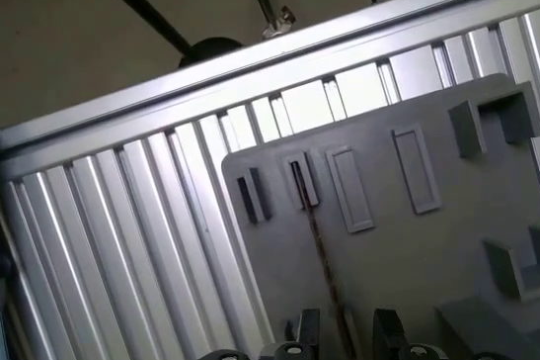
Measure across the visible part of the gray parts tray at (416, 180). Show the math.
Actual size ≈ 16.5 cm
Edge pixels: (372, 112), (436, 341)
Size in the image = √((436 − 372)² + (341 − 112)²) = 238 px
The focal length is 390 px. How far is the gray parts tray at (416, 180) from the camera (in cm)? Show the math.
Distance = focal length × actual size / size in the image = 390 × 16.5 / 238 = 27.0 cm
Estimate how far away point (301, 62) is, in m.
0.27
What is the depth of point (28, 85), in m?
1.06
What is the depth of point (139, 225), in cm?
28.4
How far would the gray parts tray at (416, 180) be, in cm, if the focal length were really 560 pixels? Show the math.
Distance = focal length × actual size / size in the image = 560 × 16.5 / 238 = 38.8 cm
